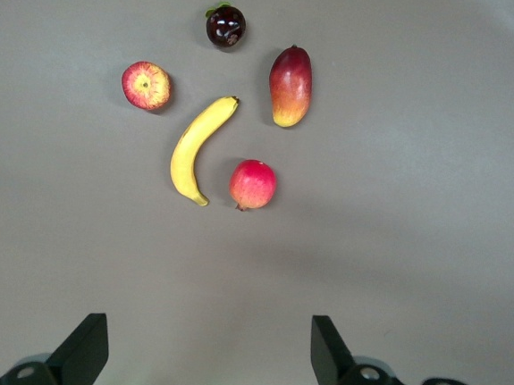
Q: To push the apple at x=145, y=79 toward the round fruit at x=226, y=21, should I put my hand on the right or left side of the apple, as seen from the camera?
A: Left
Q: Suppose you stand behind the camera facing the same way. Which shoulder, left or right, is the apple closer to?
A: Left
